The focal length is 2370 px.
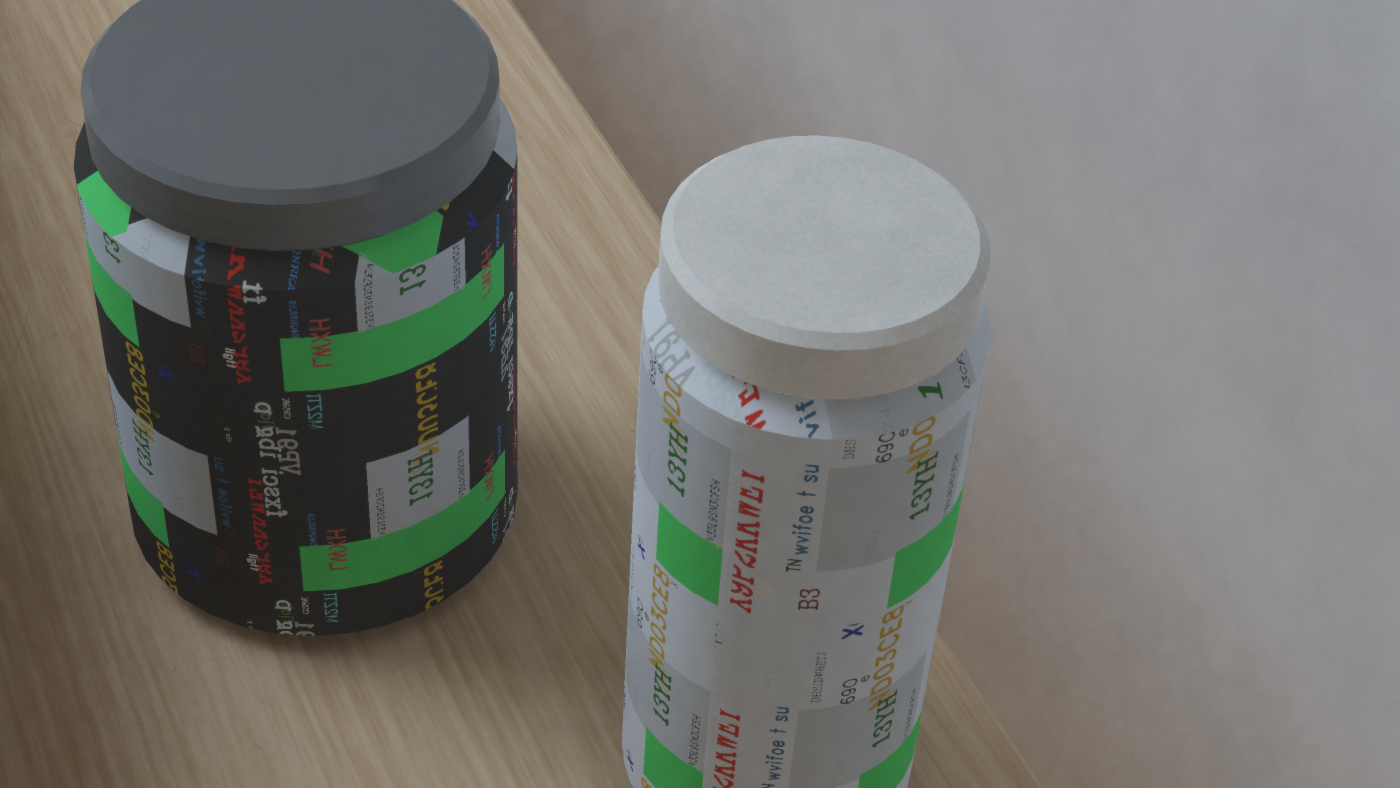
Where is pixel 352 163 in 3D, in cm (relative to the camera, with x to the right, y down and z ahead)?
(-6.5, -4.3, 44.5)

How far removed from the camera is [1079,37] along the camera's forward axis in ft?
2.510

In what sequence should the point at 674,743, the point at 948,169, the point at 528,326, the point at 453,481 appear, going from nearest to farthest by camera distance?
the point at 674,743 < the point at 453,481 < the point at 528,326 < the point at 948,169

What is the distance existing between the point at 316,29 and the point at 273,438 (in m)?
0.083

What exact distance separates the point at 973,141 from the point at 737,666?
17.48 inches

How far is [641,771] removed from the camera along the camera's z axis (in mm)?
483

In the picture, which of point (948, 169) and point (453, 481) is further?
point (948, 169)

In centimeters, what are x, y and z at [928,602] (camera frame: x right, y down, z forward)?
(4.3, 3.9, 44.4)

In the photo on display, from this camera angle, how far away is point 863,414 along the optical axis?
15.63 inches

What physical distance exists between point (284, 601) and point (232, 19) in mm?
124

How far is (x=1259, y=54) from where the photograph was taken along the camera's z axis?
2.221 ft

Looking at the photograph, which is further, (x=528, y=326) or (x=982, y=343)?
(x=528, y=326)

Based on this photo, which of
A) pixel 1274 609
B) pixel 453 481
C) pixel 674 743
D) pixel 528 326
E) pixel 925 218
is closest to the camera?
pixel 925 218

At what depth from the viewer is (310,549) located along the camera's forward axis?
1.634ft

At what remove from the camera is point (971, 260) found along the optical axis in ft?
1.314

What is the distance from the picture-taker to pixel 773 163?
41.7cm

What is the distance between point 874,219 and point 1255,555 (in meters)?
0.378

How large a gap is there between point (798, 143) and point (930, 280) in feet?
0.137

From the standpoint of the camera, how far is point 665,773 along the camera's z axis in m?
0.474

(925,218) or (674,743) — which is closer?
(925,218)

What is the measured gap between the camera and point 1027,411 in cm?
86.5

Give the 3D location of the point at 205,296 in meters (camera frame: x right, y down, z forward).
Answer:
(-0.094, -0.019, 0.452)

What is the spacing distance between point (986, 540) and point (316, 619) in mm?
455
